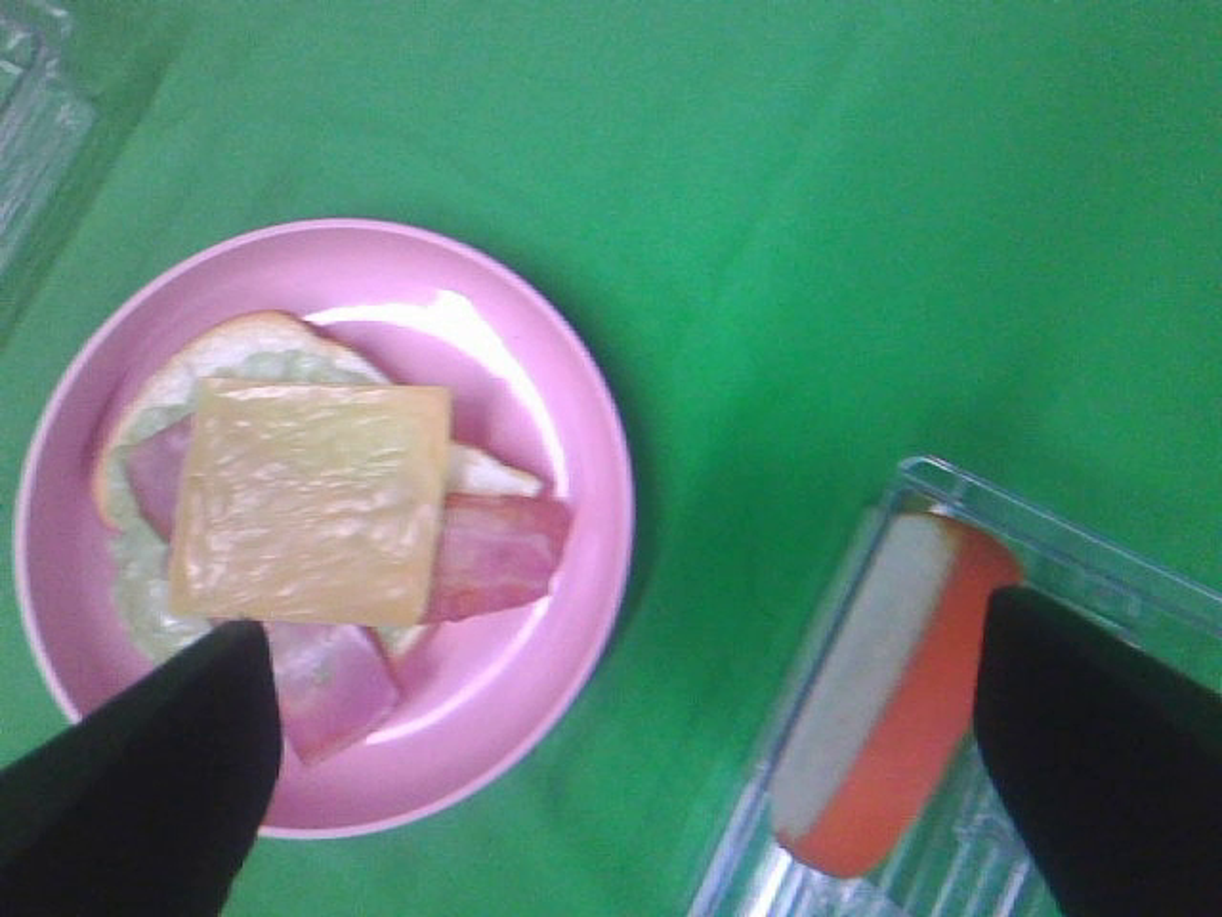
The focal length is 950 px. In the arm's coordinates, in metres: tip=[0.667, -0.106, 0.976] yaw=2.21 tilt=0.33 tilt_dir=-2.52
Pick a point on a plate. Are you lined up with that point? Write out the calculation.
Plate: at (443, 316)
Spot straight below the gripper: (592, 491)
Gap right in the image ≈ -0.056 m
Gap up in the image ≈ 0.064 m
Image right, in the arm's axes = (cos(yaw), sin(yaw)) = (cos(2.21), sin(2.21)) = (-0.597, 0.803)
Image up, in the arm's axes = (-sin(yaw), cos(yaw)) = (-0.803, -0.597)
Move = gap right × image right + gap up × image up = -0.056 × (-0.597, 0.803) + 0.064 × (-0.803, -0.597) = (-0.018, -0.083) m
New position = tip + move = (0.667, -0.106) + (-0.018, -0.083) = (0.649, -0.189) m
Distance to move = √((-0.018)² + (-0.083)²) = 0.085 m
Lined up (within 0.02 m)? 0.085 ≥ 0.02, so no
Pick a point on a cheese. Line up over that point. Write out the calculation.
Cheese: at (312, 495)
Spot straight below the gripper: (592, 491)
Gap right in the image ≈ -0.096 m
Gap up in the image ≈ -0.001 m
Image right, in the arm's axes = (cos(yaw), sin(yaw)) = (cos(2.21), sin(2.21)) = (-0.597, 0.803)
Image up, in the arm's axes = (-sin(yaw), cos(yaw)) = (-0.803, -0.597)
Move = gap right × image right + gap up × image up = -0.096 × (-0.597, 0.803) + (-0.001) × (-0.803, -0.597) = (0.058, -0.076) m
New position = tip + move = (0.667, -0.106) + (0.058, -0.076) = (0.725, -0.182) m
Distance to move = √(0.058² + (-0.076)²) = 0.096 m
Lined up before moving (within 0.02 m)? 0.096 ≥ 0.02, so no
